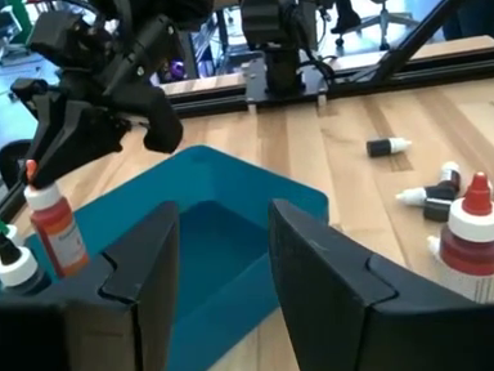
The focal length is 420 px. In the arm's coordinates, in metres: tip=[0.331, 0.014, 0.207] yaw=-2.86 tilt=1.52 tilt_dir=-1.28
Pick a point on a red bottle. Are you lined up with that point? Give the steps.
Red bottle: pixel (472, 236)
Spot straight below the gripper: below the image
Gap right in the image ~ 0.138 m
Gap up in the image ~ 0.112 m
Image right, in the arm's axes = (cos(yaw), sin(yaw)) = (cos(-2.86), sin(-2.86)) = (-0.961, -0.278)
Image up, in the arm's axes = (-sin(yaw), cos(yaw)) = (0.278, -0.961)
Move = gap right * image right + gap up * image up = 0.138 * (-0.961, -0.278) + 0.112 * (0.278, -0.961) = (-0.101, -0.146) m
Target = tip + move = (0.331, 0.014) + (-0.101, -0.146) = (0.230, -0.132) m
Distance to move = sqrt((-0.101)**2 + (-0.146)**2) = 0.178 m
Lined up (within 0.02 m)? 0.178 >= 0.02, so no
